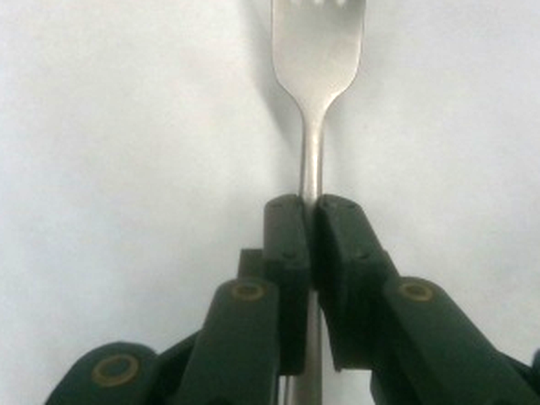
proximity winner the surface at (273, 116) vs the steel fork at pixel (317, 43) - The steel fork at pixel (317, 43)
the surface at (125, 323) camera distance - 12.1 centimeters
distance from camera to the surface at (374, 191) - 12.2 centimeters
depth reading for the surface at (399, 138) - 12.2 centimeters
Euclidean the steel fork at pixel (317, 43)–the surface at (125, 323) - 9.7 centimeters
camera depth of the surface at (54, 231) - 12.0 centimeters
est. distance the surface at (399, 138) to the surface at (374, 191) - 1.8 centimeters
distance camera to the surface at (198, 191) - 12.1 centimeters
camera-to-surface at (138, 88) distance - 12.0 centimeters
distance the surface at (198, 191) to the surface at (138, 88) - 3.6 centimeters
